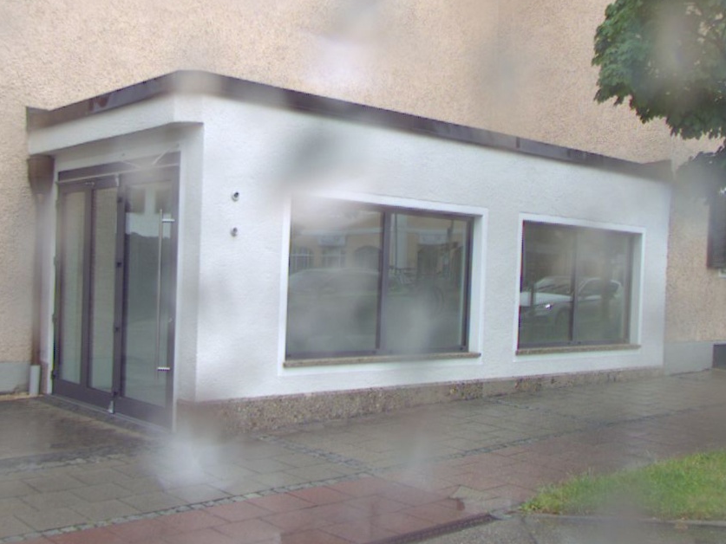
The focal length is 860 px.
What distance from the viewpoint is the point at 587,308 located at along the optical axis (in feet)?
45.7

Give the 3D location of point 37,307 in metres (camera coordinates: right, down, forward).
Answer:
(-3.70, 0.39, 9.40)

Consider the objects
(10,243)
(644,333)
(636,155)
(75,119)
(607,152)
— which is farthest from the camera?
(636,155)

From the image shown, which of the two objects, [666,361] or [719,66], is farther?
[666,361]

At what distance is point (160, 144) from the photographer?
25.6 feet

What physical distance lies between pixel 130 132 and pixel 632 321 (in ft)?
28.2

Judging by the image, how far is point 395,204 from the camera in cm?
922

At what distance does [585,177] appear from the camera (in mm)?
11704

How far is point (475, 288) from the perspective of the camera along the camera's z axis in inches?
405

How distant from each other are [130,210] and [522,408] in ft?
16.5

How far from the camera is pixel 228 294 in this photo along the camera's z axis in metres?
7.54

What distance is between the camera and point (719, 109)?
27.2 feet

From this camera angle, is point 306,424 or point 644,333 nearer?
point 306,424

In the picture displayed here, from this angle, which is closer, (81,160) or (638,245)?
(81,160)

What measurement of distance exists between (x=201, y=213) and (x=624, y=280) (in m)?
7.95

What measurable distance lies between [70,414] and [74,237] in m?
2.40

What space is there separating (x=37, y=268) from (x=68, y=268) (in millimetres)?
463

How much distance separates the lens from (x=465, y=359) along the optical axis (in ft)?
32.9

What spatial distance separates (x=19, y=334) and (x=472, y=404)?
17.0ft

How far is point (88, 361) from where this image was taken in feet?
28.9

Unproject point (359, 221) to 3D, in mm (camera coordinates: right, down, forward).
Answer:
(-87, -728, 12962)

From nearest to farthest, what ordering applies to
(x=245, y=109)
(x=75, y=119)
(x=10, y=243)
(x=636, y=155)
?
1. (x=245, y=109)
2. (x=75, y=119)
3. (x=10, y=243)
4. (x=636, y=155)

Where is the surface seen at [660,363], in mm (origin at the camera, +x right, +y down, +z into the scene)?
(4208, 1279, 13127)
